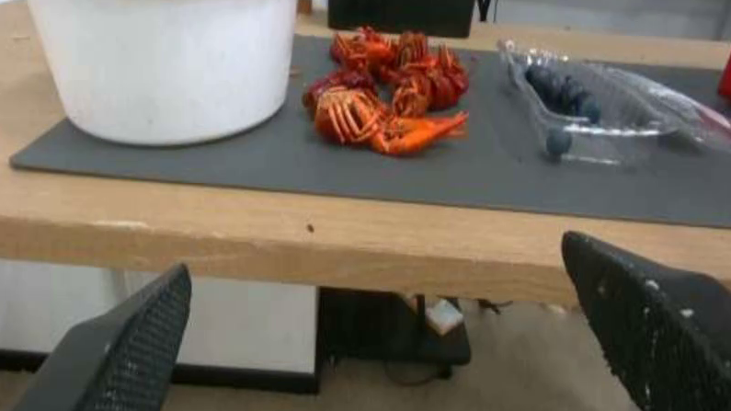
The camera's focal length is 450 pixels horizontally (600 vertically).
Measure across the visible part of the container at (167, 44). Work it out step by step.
Physical span ≈ 18.6 cm
Opposite edges: (42, 44), (291, 44)
Span in pixels = 291 - 42 = 249 px
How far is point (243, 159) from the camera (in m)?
0.34
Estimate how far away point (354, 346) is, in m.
1.25
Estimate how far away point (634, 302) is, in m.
0.09
